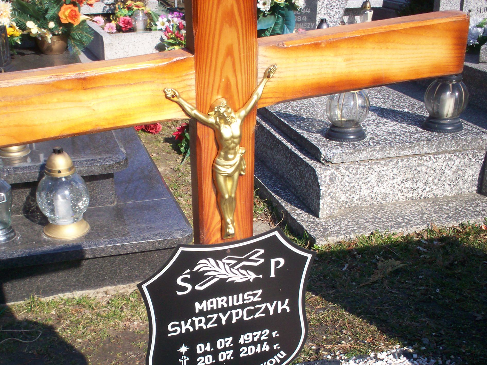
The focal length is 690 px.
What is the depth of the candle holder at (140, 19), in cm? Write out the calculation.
Edge pixels: (139, 9), (139, 32)
Physical size ≈ 17.8 cm
Size in pixels = 32 − 9 = 23 px
Depth = focal length × physical size / size in pixels = 690 × 17.8 / 23 = 534.0 cm
